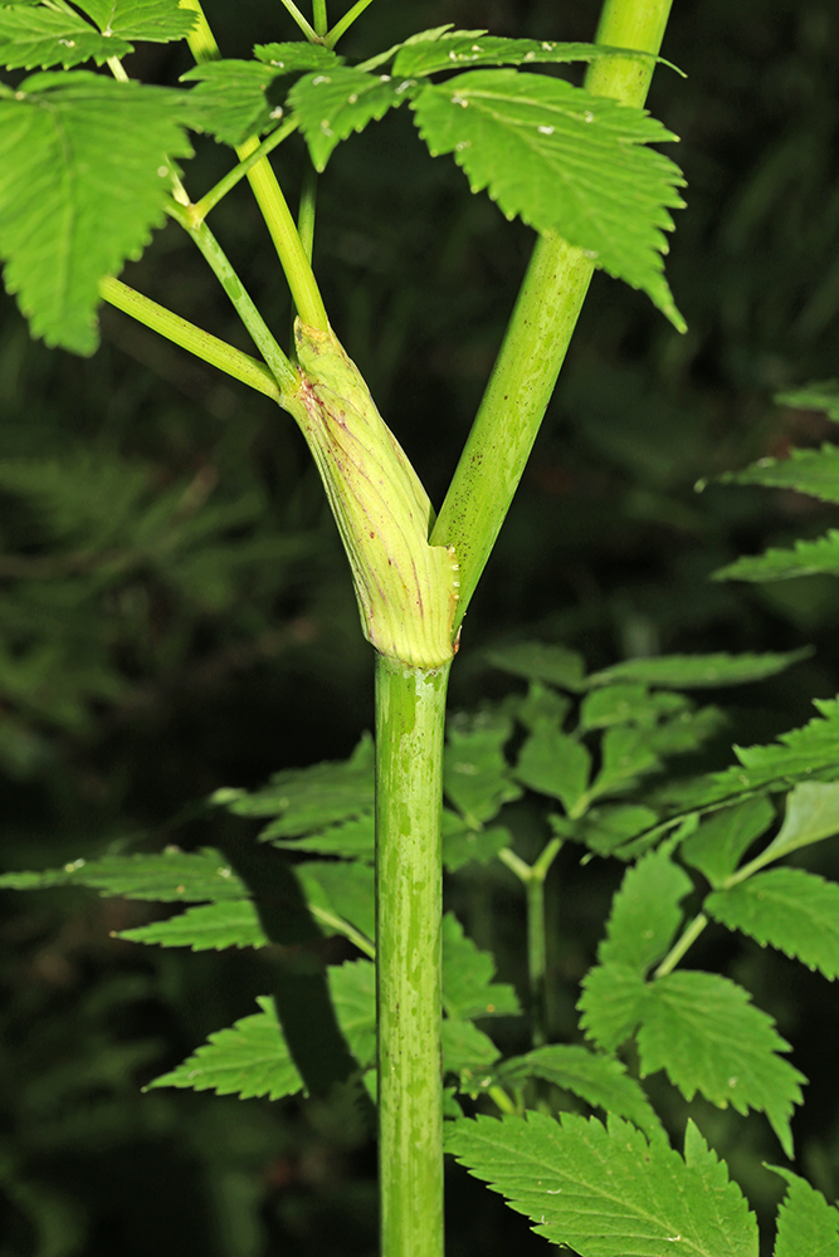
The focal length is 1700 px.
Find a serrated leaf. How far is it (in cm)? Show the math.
Pixel: (564, 165)
Endpoints: (438, 84), (682, 321)
Size in pixels = sqrt((682 - 438)^2 + (321 - 84)^2) = 340 px
Actual size: about 5.0 cm
Depth = focal length * actual size / size in pixels = 1700 * 5.0 / 340 = 25.0 cm
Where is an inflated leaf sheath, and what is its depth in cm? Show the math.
Pixel: (377, 508)
Endpoints: (300, 322), (433, 666)
Size in pixels = sqrt((433 - 300)^2 + (666 - 322)^2) = 369 px
Actual size: about 6.3 cm
Depth = focal length * actual size / size in pixels = 1700 * 6.3 / 369 = 29.0 cm
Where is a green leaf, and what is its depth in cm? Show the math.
Pixel: (489, 53)
Endpoints: (396, 55), (635, 53)
Size in pixels = sqrt((635 - 396)^2 + (55 - 53)^2) = 239 px
Actual size: about 3.7 cm
Depth = focal length * actual size / size in pixels = 1700 * 3.7 / 239 = 26.3 cm
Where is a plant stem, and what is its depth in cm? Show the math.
Pixel: (190, 337)
Endpoints: (100, 282), (281, 399)
Size in pixels = sqrt((281 - 100)^2 + (399 - 282)^2) = 216 px
Actual size: about 3.6 cm
Depth = focal length * actual size / size in pixels = 1700 * 3.6 / 216 = 28.3 cm
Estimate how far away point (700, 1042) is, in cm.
36.8
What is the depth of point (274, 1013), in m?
0.374
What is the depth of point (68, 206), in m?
0.233
